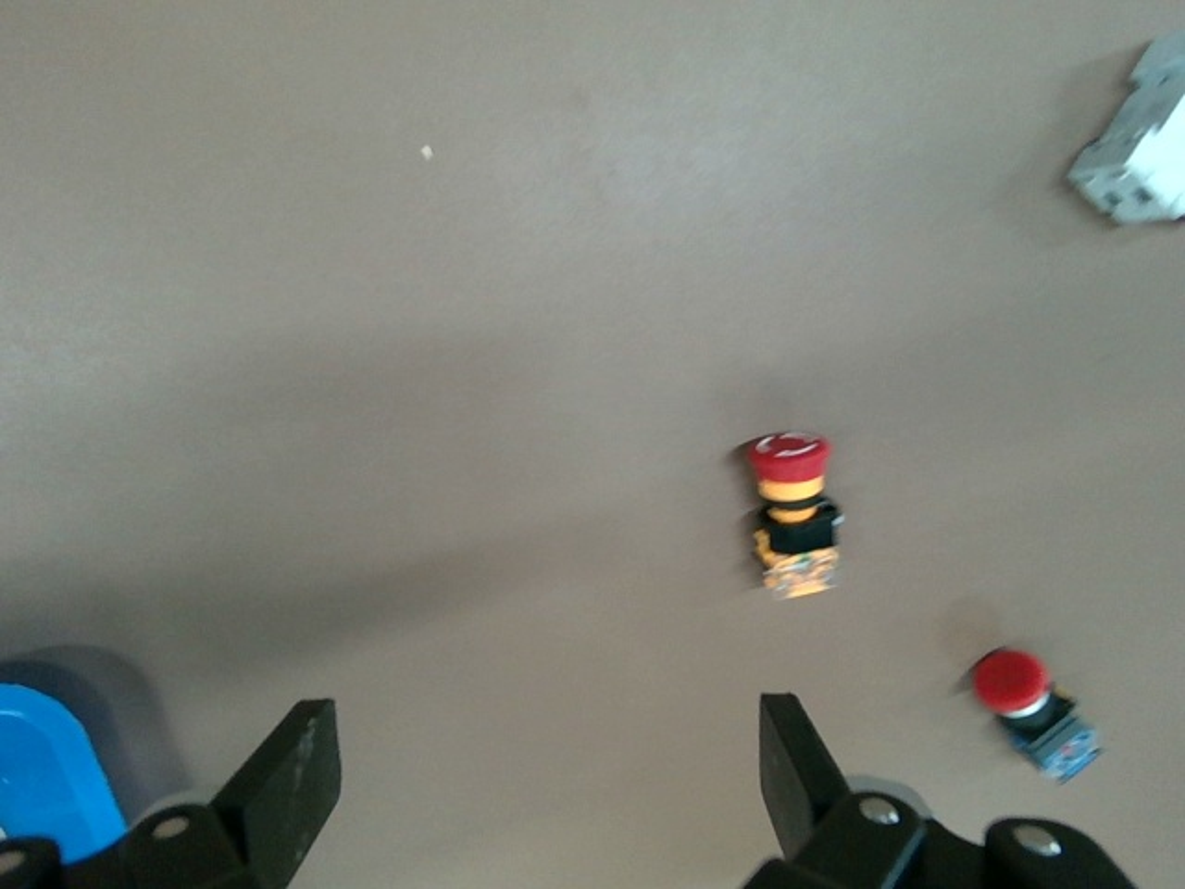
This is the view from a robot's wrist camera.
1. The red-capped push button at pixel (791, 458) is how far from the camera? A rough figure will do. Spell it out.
thirteen inches
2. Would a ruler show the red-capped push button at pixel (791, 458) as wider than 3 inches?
no
